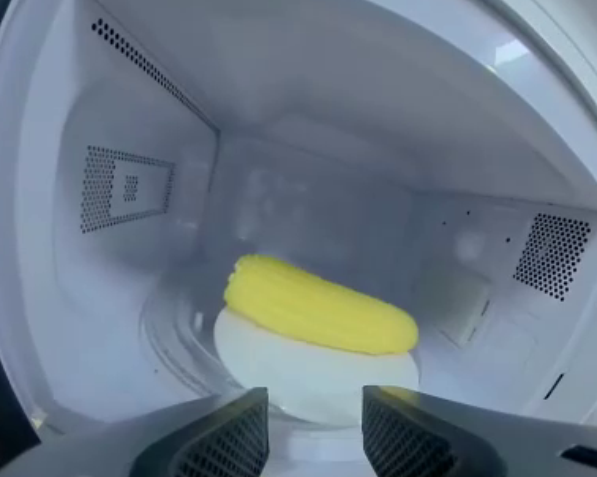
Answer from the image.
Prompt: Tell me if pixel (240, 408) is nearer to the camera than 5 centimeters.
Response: no

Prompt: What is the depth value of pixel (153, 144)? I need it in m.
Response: 0.19 meters

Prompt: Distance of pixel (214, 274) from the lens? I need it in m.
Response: 0.25 meters

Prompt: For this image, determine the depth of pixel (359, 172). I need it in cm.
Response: 32 centimeters

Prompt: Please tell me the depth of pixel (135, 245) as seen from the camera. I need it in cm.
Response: 18 centimeters

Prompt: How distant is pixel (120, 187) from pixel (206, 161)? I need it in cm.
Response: 14 centimeters

